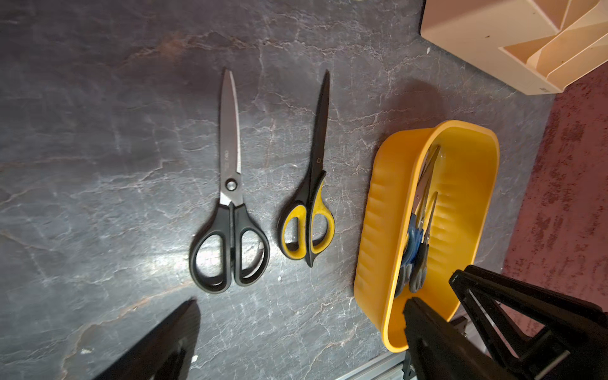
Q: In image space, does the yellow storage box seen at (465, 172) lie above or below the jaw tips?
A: above
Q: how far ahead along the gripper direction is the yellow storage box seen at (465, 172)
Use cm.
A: 20.7 cm
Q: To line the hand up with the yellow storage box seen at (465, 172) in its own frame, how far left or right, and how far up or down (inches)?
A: right: 8.8 in / down: 1.0 in
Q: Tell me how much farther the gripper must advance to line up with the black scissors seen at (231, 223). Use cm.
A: 8.8 cm
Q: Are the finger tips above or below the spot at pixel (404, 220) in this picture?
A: below
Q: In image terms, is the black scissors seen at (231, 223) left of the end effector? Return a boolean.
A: true
